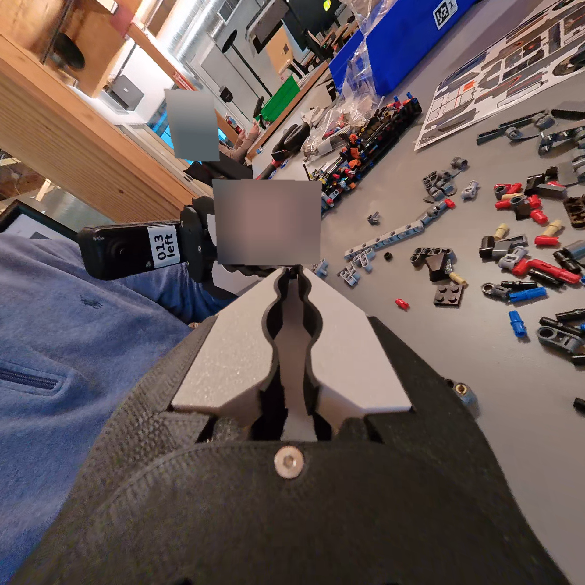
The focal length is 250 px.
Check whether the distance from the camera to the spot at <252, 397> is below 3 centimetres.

no

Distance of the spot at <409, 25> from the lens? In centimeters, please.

about 43.6 centimetres

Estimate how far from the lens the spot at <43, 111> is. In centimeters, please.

about 55.3 centimetres

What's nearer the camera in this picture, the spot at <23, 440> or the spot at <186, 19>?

the spot at <23, 440>

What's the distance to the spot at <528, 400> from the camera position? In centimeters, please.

about 12.1 centimetres

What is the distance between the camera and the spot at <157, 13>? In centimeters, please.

about 431.7 centimetres

